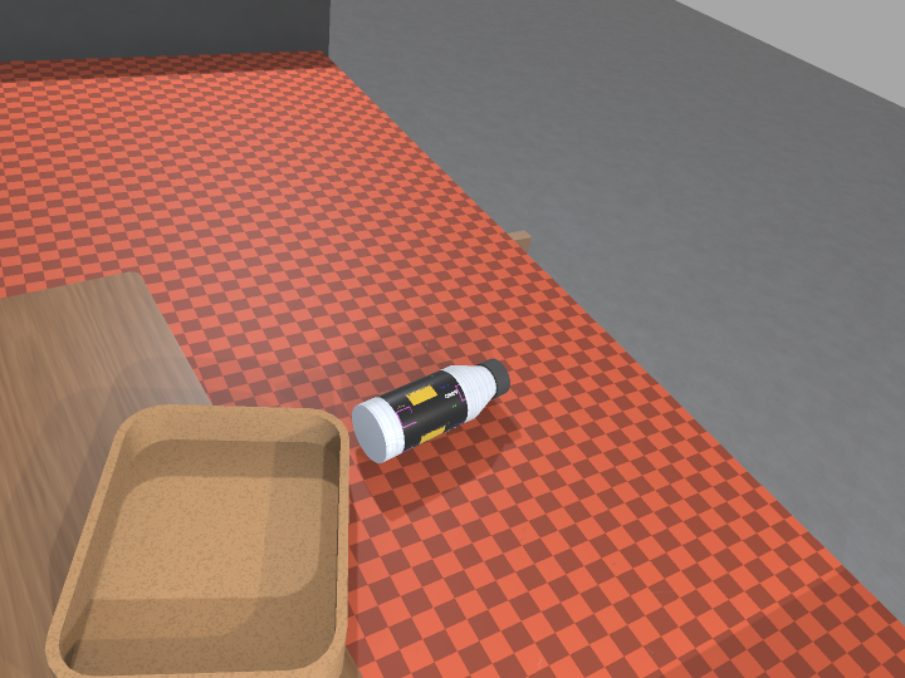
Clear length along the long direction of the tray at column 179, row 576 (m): 0.178 m
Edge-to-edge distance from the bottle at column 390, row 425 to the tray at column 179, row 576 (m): 0.017 m
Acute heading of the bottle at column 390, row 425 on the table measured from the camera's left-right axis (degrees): 38 degrees
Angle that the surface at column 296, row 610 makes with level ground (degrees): 0 degrees
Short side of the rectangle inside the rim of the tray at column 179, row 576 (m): 0.136 m
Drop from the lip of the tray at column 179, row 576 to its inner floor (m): 0.029 m
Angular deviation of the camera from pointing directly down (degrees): 51 degrees
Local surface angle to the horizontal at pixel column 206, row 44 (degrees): 90 degrees
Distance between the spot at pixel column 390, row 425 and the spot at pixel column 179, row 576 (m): 0.159 m
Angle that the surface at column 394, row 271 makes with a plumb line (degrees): 90 degrees
